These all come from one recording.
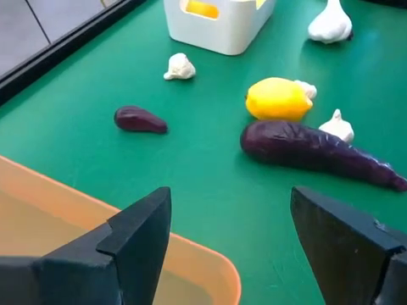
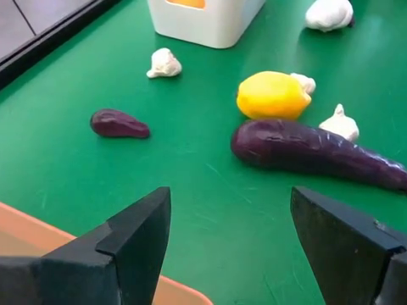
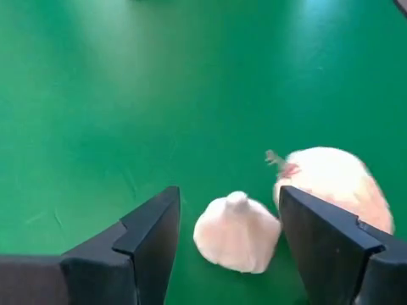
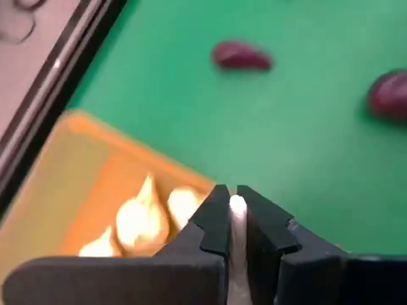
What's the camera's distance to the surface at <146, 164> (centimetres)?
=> 28.1 cm
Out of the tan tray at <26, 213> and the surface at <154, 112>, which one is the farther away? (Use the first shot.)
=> The surface at <154, 112>
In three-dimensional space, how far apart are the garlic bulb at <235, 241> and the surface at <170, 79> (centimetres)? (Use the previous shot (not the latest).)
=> 11.6 cm
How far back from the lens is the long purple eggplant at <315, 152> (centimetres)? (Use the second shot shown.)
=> 22.9 cm
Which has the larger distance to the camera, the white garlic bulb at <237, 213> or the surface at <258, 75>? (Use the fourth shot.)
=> The surface at <258, 75>
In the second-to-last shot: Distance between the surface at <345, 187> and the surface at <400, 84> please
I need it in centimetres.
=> 13.4 cm
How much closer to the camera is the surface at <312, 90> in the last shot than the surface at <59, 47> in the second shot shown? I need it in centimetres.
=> 13.8 cm
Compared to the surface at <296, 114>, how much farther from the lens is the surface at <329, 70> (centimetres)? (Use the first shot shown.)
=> 9.8 cm
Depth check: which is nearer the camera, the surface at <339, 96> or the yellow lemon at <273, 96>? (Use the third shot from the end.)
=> The yellow lemon at <273, 96>
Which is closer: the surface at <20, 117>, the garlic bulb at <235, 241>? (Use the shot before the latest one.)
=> The garlic bulb at <235, 241>
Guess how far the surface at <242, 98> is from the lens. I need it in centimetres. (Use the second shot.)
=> 27.6 cm
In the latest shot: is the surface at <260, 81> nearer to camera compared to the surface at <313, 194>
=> No
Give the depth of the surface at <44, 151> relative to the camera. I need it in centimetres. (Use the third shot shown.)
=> 15.1 cm
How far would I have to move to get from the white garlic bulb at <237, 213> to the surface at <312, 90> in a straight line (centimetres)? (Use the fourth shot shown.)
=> 20.3 cm
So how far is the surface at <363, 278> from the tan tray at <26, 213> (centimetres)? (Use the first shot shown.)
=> 27.1 cm
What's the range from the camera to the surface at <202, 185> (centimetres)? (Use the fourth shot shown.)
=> 26.1 cm
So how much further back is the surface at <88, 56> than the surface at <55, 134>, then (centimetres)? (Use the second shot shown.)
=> 8.8 cm
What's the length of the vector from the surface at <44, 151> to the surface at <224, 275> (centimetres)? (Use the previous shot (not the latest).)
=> 11.5 cm
